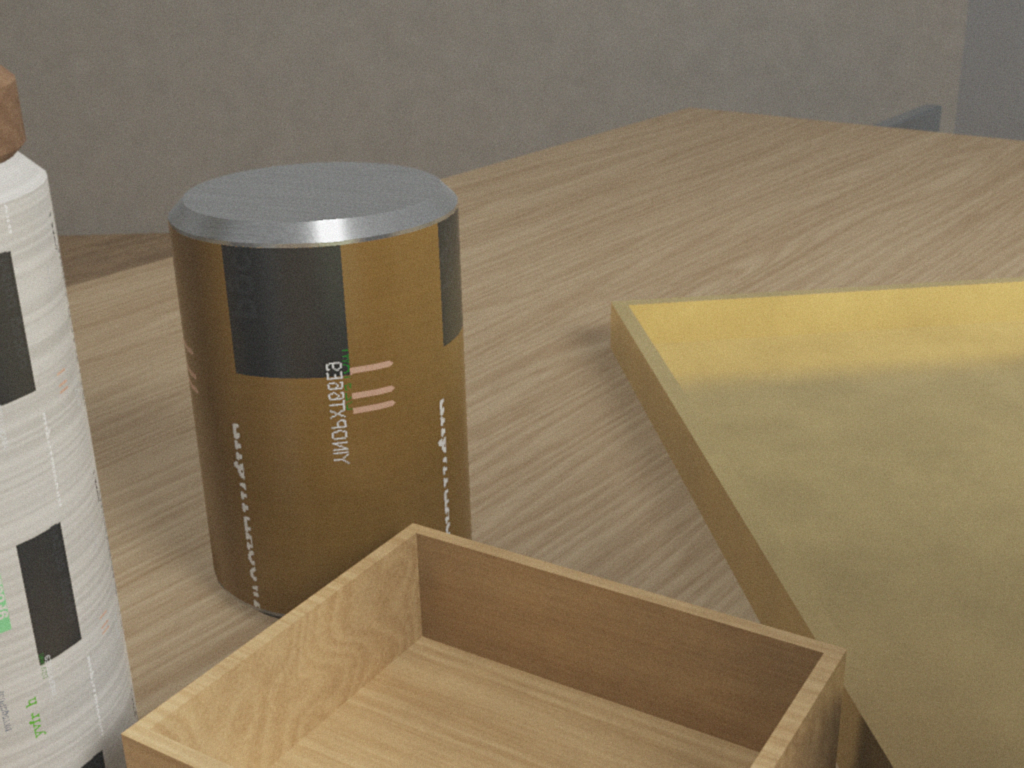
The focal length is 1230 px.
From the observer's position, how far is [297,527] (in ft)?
1.03

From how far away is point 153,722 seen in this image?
0.24 meters

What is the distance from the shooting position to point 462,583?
0.993 feet

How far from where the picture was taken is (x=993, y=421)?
1.415ft

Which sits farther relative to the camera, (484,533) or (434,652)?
(484,533)

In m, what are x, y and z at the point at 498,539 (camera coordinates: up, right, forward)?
(-0.047, -0.004, 0.368)

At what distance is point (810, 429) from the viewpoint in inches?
16.88

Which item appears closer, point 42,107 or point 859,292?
point 859,292

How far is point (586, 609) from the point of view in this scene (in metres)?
0.28

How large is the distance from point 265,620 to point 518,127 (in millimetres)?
2939

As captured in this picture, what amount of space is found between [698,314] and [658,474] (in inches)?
4.78

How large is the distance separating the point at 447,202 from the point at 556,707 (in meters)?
0.13

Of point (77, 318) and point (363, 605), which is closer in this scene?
point (363, 605)

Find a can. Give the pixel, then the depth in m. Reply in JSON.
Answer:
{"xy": [322, 368], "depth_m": 0.296}

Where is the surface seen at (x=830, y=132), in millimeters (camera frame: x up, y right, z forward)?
(190, 241, 932)

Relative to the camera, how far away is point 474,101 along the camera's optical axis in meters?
3.15

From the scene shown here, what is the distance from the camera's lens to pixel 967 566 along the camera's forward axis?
342mm

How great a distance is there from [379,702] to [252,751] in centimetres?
3.6
